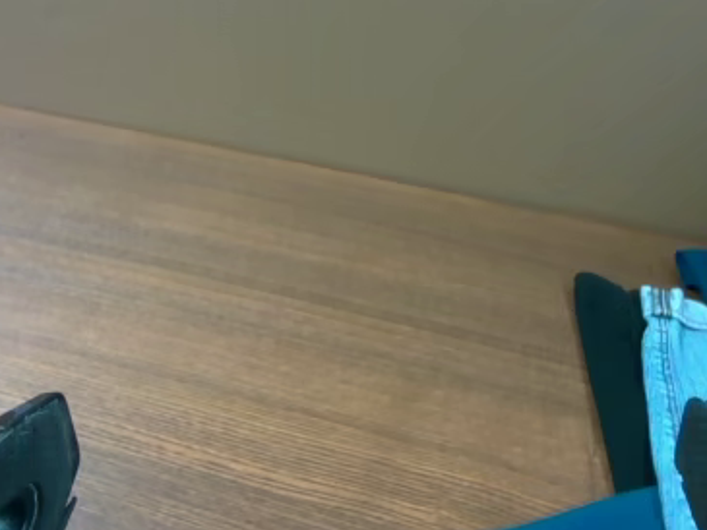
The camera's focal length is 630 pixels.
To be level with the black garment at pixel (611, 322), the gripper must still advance 29.8 cm.
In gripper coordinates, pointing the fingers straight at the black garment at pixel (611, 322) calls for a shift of 15.4 cm to the right and 19.5 cm down.
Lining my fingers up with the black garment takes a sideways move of 15.4 cm to the right.
